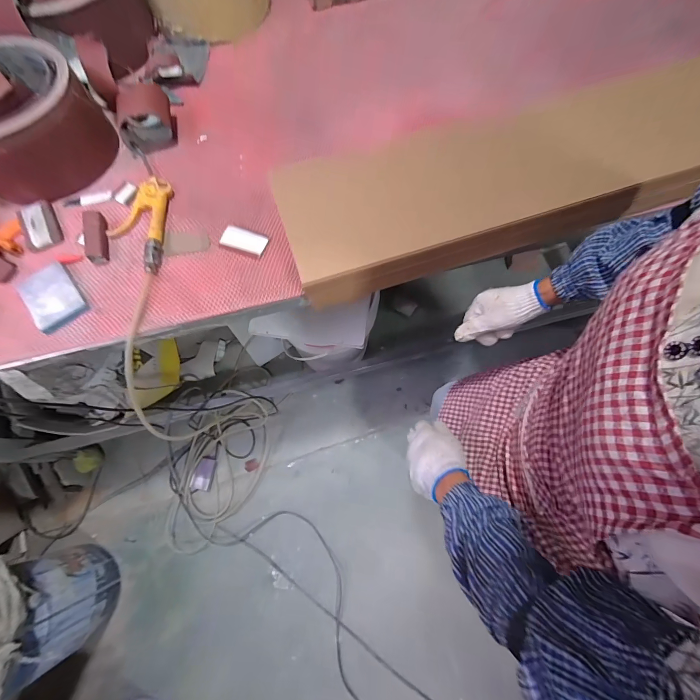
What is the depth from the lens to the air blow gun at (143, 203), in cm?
54.0
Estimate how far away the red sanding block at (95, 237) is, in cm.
51.1
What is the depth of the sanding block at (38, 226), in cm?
52.8
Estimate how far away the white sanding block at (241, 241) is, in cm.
52.4
